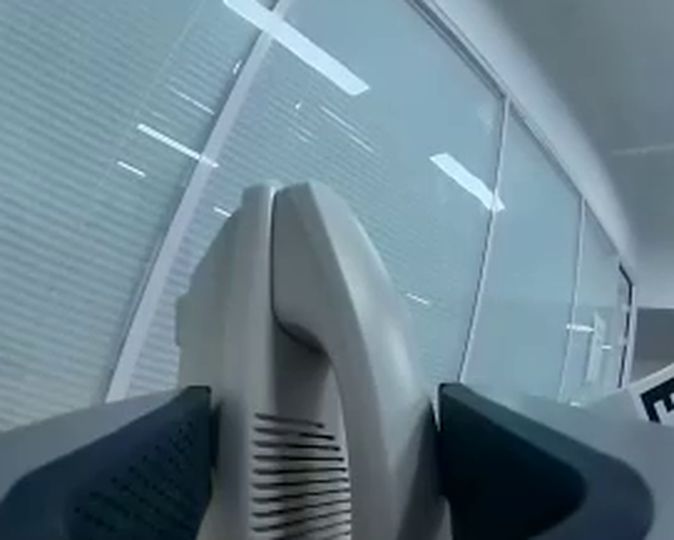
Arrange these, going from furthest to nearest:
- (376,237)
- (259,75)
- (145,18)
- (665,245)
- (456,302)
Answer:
1. (665,245)
2. (456,302)
3. (376,237)
4. (259,75)
5. (145,18)

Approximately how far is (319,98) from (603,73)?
2893mm

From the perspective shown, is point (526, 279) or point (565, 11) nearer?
point (526, 279)

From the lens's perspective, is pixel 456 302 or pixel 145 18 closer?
pixel 145 18

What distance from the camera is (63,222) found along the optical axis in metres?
0.606

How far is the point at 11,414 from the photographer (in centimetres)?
56.0

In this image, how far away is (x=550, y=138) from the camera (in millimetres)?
1941

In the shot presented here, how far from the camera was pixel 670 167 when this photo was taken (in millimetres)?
2737

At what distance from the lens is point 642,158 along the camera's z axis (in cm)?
274.7

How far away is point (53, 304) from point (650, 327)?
4717 millimetres

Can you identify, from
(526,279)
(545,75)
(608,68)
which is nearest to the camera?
(526,279)

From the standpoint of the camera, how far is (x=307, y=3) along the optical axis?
0.894 metres

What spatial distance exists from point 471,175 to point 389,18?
26.11 inches

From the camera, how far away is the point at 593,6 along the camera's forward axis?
193.7 cm

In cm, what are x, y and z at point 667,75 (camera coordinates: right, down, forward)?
(271.4, -146.6, 220.7)

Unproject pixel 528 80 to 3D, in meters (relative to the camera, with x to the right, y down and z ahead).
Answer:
(1.077, -1.020, 1.784)

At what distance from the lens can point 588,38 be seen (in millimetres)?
2189

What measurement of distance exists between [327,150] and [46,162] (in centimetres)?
66.2

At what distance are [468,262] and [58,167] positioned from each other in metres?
1.304

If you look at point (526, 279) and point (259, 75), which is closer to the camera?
point (259, 75)

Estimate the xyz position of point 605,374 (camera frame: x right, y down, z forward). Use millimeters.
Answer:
(2257, 946, 2810)

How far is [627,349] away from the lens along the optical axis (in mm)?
3281

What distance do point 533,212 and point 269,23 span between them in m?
1.528
